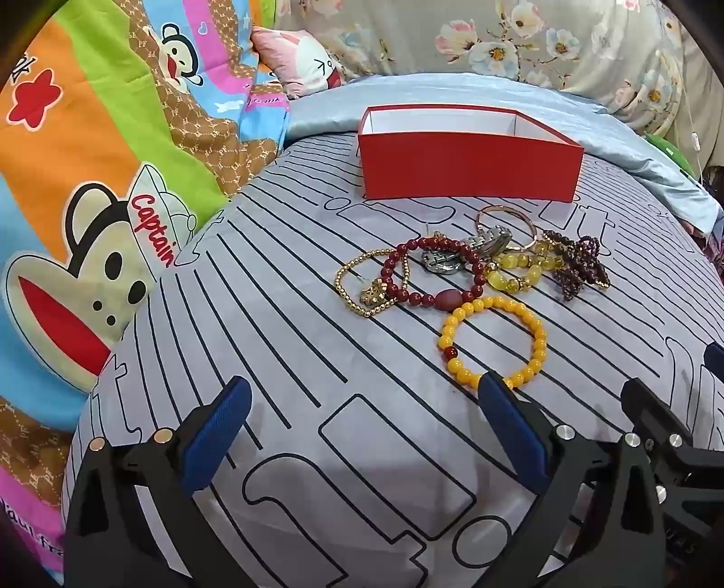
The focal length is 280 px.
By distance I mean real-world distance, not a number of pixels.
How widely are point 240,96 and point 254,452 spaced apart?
0.651m

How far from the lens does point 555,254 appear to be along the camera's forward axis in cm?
16.2

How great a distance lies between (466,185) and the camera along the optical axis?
9.31 inches

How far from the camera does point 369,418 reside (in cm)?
12.3

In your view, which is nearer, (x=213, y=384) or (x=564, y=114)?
(x=213, y=384)

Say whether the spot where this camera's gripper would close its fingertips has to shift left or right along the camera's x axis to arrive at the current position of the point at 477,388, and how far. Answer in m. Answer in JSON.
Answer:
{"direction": "right", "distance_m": 0.057}

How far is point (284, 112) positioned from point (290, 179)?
298mm

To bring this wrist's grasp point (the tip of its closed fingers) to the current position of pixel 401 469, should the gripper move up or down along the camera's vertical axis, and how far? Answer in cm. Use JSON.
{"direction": "down", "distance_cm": 4.2}

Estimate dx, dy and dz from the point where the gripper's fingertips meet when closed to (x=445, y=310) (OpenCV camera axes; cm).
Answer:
(5.0, -2.5, 3.0)

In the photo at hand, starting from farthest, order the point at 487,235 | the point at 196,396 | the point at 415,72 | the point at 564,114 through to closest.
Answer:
the point at 415,72 > the point at 564,114 > the point at 487,235 > the point at 196,396

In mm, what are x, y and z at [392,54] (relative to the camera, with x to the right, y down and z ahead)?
(130, -1010, 849)

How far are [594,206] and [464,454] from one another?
11.99 inches

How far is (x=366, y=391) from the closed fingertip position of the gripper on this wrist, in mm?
14

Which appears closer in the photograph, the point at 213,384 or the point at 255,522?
the point at 255,522

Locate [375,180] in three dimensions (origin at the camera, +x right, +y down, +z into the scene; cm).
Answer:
(1.3, -10.5, 24.3)

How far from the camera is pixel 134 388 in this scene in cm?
14.0

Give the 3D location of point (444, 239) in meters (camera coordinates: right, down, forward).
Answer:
(0.056, -0.037, 0.183)

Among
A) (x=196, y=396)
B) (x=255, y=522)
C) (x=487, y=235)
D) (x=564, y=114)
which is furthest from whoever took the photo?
(x=564, y=114)

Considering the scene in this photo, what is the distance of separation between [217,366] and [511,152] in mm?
289

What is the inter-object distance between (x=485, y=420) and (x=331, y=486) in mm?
77

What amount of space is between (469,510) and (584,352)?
0.363ft

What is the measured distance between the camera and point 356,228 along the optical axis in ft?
0.745

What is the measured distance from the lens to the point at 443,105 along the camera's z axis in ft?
1.056

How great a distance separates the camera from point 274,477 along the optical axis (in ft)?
0.343

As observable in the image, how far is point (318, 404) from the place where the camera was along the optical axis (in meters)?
0.131

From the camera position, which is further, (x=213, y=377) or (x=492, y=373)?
(x=213, y=377)

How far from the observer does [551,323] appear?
0.142 m
